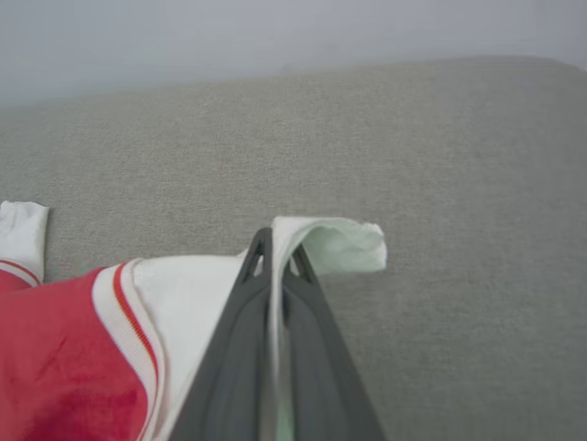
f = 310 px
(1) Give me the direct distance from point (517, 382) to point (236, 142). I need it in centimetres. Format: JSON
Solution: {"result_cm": 26.6}
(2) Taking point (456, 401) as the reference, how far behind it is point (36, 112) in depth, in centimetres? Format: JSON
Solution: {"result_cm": 19.8}
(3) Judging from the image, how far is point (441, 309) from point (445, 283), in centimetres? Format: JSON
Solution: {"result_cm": 1.7}
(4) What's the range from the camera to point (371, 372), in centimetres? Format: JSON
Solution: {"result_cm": 18.0}
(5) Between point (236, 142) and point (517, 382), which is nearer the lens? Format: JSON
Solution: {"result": "point (517, 382)"}
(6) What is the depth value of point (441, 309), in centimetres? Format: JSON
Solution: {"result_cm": 19.5}
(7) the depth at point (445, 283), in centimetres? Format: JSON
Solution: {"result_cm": 20.3}
